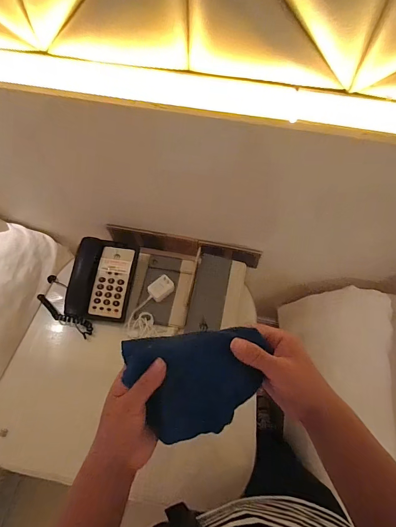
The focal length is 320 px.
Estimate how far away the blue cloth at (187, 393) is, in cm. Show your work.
Endpoints: (121, 382), (263, 382)
Physical span ≈ 14.5 cm
Span in pixels = 263 - 121 = 142 px
Depth = focal length · physical span / span in pixels = 320 · 14.5 / 142 = 32.7 cm
